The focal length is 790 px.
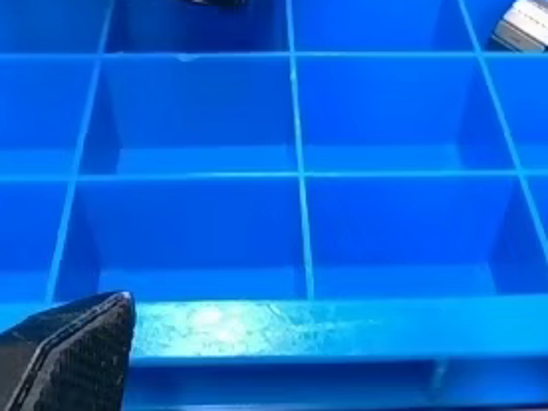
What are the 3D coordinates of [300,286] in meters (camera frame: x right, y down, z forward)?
(0.007, 0.021, 0.204)

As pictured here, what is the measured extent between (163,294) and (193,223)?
0.065ft

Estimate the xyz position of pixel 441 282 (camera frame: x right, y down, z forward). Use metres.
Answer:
(0.044, 0.020, 0.204)

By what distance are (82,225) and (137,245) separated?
0.65 inches

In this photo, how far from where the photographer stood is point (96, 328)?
3.55 inches

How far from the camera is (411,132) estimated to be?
0.791 ft

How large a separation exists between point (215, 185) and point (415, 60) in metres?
0.075

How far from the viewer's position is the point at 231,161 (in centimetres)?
23.6

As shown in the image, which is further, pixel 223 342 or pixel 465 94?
pixel 465 94

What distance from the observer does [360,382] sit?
0.478 feet

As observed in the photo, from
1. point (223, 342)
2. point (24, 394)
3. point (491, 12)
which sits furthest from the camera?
point (491, 12)

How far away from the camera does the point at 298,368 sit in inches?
5.65

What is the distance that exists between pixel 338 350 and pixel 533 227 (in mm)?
72

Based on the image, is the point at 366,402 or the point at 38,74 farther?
the point at 38,74

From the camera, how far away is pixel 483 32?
0.267 metres

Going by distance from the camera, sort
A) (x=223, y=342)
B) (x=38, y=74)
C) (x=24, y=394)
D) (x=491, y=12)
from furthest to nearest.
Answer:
(x=491, y=12) → (x=38, y=74) → (x=223, y=342) → (x=24, y=394)

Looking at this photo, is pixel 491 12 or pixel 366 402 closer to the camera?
pixel 366 402

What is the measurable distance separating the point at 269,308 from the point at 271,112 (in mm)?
106

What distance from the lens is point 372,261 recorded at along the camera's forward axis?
0.207 m

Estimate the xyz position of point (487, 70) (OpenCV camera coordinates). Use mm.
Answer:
(60, -38, 221)

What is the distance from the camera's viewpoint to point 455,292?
20.2cm

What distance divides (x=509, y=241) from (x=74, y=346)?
0.456 feet

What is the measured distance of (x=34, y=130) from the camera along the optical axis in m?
0.232
